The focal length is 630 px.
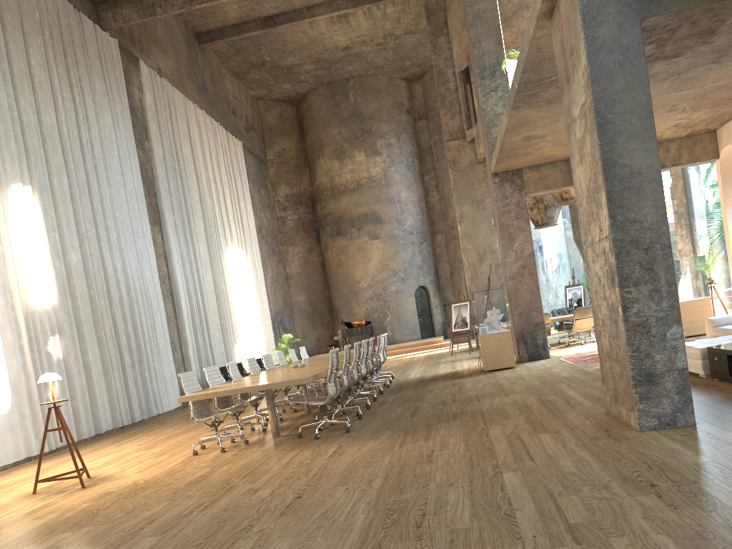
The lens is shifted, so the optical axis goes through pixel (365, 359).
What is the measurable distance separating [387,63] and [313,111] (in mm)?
3752

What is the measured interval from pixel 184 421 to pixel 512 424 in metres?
7.53

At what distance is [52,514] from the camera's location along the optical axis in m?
5.69

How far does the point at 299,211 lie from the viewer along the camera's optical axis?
2764cm

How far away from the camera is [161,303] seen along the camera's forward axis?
1479cm

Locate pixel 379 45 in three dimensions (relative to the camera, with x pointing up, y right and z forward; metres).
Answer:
(11.77, 0.52, 23.54)

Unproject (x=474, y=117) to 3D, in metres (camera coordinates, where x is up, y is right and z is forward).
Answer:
(7.83, 3.51, 20.34)

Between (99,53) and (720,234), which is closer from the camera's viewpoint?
(99,53)

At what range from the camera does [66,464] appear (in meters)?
8.79

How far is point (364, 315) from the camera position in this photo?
88.0 ft

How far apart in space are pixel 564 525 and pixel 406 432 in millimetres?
3617

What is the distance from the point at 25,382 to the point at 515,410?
749cm

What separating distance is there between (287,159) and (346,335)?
335 inches

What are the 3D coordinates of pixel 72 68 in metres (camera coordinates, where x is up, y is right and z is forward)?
(5.76, -5.82, 12.46)

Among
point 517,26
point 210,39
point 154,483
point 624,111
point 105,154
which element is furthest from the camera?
point 210,39

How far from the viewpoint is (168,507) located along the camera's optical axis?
5.24 metres

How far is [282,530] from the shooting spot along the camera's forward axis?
4070mm

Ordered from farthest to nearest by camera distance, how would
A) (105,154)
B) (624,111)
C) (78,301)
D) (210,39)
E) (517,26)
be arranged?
(210,39)
(517,26)
(105,154)
(78,301)
(624,111)

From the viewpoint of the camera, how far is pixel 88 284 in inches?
468

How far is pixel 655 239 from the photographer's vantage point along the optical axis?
16.6 ft

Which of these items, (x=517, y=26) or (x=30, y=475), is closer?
(x=30, y=475)

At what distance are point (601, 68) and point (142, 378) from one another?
10966 millimetres

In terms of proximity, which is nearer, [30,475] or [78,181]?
[30,475]
